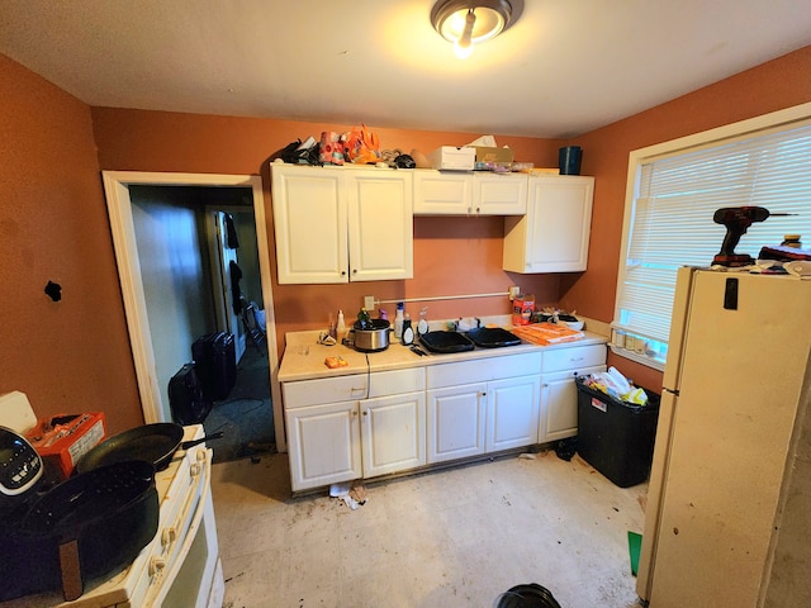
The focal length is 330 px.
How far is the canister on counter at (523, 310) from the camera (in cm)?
279.5
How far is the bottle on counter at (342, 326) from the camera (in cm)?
247.7
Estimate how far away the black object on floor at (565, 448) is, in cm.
249.4
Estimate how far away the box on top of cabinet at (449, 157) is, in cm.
220.1
